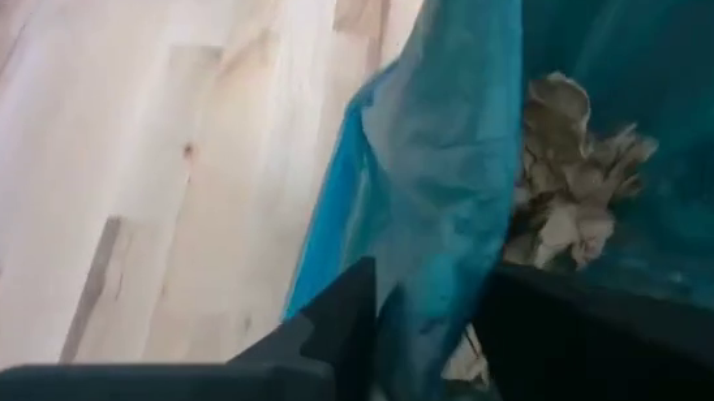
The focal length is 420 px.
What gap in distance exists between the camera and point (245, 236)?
0.303 metres

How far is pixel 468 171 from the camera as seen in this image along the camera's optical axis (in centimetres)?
9.2

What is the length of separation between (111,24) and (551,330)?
1.311 ft

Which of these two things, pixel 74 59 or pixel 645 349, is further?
pixel 74 59

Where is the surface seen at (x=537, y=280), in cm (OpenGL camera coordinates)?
(3.3, -1.5, -7.5)

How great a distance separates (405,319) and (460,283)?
0.014 metres

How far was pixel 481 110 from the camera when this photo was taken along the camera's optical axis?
0.093 meters

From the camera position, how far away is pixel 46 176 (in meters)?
0.294

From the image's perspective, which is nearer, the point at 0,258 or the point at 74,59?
the point at 0,258

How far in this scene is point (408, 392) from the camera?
85 mm

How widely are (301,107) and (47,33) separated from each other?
0.201m

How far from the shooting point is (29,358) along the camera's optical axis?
25.2 centimetres

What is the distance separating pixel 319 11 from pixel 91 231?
26.8 centimetres

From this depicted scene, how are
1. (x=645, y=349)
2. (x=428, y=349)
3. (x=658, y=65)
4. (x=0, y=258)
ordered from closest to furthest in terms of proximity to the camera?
(x=645, y=349)
(x=428, y=349)
(x=658, y=65)
(x=0, y=258)

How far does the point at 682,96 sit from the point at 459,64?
0.537 feet

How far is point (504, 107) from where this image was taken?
89 mm

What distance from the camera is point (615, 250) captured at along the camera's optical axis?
22.2 centimetres

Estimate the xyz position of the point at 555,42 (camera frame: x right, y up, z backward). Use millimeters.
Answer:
(100, 79, -205)

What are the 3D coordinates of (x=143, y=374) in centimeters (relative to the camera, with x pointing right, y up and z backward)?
(-1.8, -1.5, -3.7)

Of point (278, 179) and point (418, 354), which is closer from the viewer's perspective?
point (418, 354)

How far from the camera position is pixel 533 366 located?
0.061m

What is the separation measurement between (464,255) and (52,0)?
0.411 meters

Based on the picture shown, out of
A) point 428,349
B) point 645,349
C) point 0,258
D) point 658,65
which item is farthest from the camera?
point 0,258
